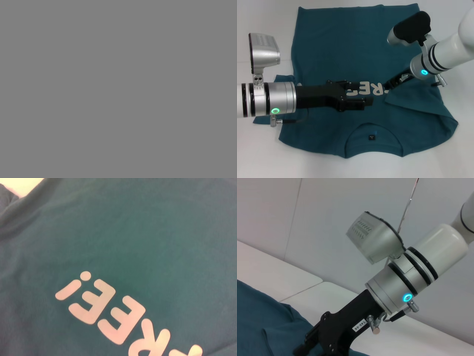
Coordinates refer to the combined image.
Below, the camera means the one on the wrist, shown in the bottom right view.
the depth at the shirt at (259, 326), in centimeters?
46.3 centimeters

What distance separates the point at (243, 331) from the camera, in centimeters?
43.6 centimeters

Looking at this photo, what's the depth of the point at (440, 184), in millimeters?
653 millimeters

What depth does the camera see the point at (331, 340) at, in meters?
0.347 meters

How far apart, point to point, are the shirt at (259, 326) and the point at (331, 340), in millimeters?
195 millimeters

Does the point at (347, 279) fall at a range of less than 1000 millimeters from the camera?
yes

